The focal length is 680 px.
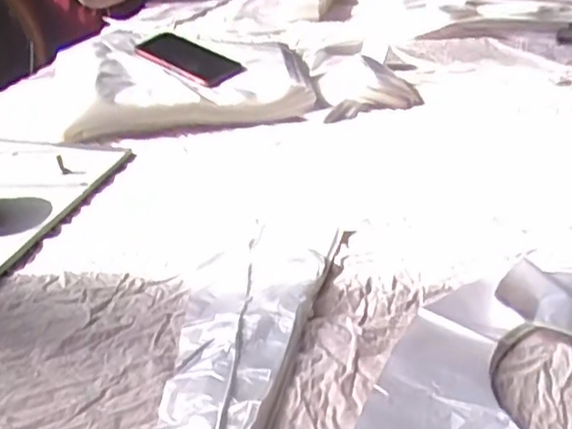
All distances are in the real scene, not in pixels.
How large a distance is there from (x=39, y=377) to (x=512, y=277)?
0.395 meters

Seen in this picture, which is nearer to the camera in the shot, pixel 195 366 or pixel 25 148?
pixel 195 366

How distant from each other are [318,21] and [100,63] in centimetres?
64.8

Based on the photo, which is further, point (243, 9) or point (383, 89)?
point (243, 9)

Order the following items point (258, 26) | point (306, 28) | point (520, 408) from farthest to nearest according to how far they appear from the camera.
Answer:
point (306, 28) > point (258, 26) > point (520, 408)

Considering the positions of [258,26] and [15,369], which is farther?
[258,26]

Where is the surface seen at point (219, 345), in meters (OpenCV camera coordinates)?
(-0.052, 0.104, 0.537)

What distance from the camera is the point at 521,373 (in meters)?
0.512

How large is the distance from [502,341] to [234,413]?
214 millimetres

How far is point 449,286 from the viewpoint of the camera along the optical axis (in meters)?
0.598

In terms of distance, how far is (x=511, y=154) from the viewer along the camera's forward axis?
99.4 cm

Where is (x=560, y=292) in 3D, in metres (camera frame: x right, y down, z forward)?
(0.224, 0.063, 0.565)

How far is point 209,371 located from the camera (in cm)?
51.9

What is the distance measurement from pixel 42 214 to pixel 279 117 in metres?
0.374

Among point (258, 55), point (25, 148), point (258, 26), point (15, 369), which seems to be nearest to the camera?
point (15, 369)

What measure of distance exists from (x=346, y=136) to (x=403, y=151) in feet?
0.422

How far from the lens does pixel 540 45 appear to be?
119.7 centimetres

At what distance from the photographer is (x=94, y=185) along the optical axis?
824 mm

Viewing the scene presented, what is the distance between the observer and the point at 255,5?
5.128ft

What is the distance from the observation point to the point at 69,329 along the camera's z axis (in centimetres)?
58.2

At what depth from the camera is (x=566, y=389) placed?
0.494 meters

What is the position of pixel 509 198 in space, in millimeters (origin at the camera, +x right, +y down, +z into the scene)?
(326, -23, 1009)

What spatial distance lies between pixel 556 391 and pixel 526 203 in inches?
20.59
